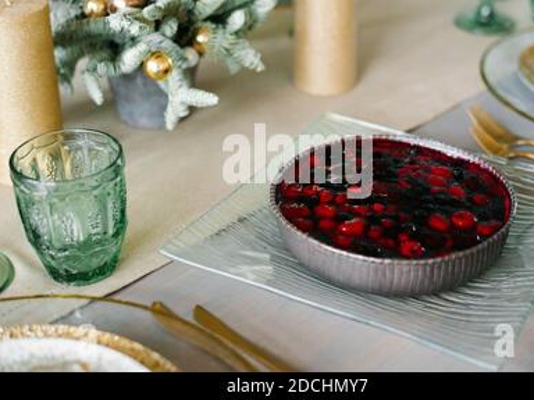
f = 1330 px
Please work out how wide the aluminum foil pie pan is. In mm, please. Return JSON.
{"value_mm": 159}
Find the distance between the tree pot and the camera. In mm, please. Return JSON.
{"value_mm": 1244}
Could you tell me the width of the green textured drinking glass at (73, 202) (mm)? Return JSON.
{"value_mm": 82}
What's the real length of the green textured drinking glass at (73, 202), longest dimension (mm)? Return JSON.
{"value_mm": 119}
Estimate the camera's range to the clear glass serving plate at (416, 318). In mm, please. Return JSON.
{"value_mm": 978}
